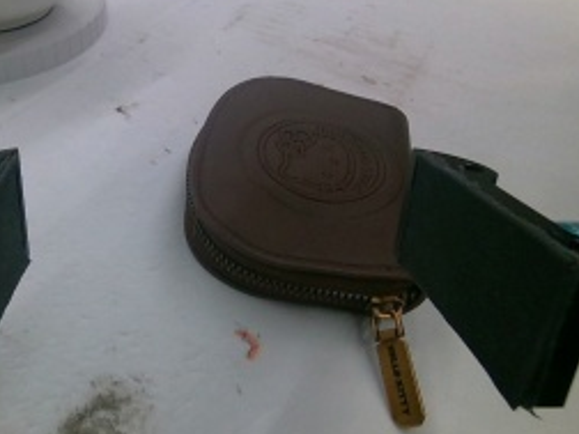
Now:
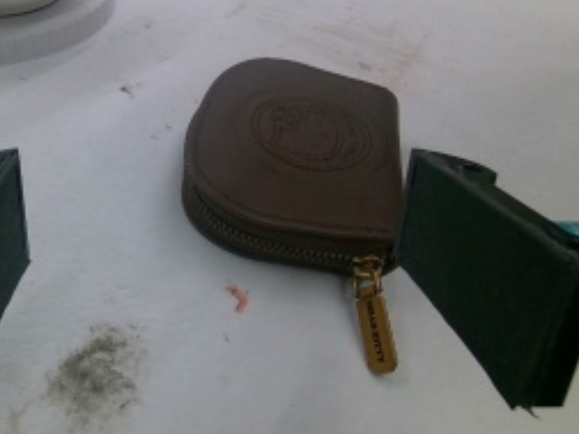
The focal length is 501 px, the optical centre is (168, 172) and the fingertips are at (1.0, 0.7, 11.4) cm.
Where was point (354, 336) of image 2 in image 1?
[376, 385]
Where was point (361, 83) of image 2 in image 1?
[370, 103]
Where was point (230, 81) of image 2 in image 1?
[233, 102]
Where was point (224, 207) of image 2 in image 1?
[231, 245]
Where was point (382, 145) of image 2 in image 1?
[396, 173]
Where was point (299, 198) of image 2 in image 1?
[312, 234]
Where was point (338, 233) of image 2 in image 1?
[356, 272]
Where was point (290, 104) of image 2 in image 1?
[297, 127]
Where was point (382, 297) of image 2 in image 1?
[405, 341]
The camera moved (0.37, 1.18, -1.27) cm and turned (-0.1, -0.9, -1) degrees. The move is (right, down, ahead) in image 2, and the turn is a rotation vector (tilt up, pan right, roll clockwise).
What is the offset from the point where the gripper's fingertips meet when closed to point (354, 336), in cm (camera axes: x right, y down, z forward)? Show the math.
Same point in image 1: (376, 385)
Lens distortion: small
Corrected for the turn = (376, 385) rotated by (0.1, 0.9, 1) degrees = (381, 389)
Shift in y = 389 - 336 = 53 px
Pixels from centre = 389 - 172 = 217 px
Depth = (focal length · move down - pixels from centre · move ahead) / shift = (501 · 1.18 - 217 · (-1.27)) / 53 = (591.18 - (-275.59)) / 53 = 866.77 / 53 = 16.4 cm
Right of the camera = (x - centre x) · depth / focal length = (354 - 168) · 16.4 / 501 = 6.1 cm
Down from the camera = (y - centre y) · depth / focal length = (336 - 172) · 16.4 / 501 = 5.4 cm
Offset = (right, down, depth) - fingertips = (6.1, 5.4, 16.4) - (1.0, 0.7, 11.4) = (5.1, 4.7, 5.0) cm
Between the fingers? no
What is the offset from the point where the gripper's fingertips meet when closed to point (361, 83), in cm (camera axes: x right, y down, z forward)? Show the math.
Same point in image 1: (370, 103)
Lens distortion: small
Corrected for the turn = (370, 103) rotated by (0.1, 0.9, 1) degrees = (380, 105)
Shift in y = 105 - 83 = 22 px
Pixels from centre = 105 - 172 = -67 px
Depth = (focal length · move down - pixels from centre · move ahead) / shift = (501 · 1.18 - (-67) · (-1.27)) / 22 = (591.18 - 85.09) / 22 = 506.09 / 22 = 23.0 cm
Right of the camera = (x - centre x) · depth / focal length = (361 - 168) · 23.0 / 501 = 8.9 cm
Down from the camera = (y - centre y) · depth / focal length = (83 - 172) · 23.0 / 501 = -4.1 cm
Offset = (right, down, depth) - fingertips = (8.9, -4.1, 23.0) - (1.0, 0.7, 11.4) = (7.9, -4.8, 11.6) cm
Between the fingers? no
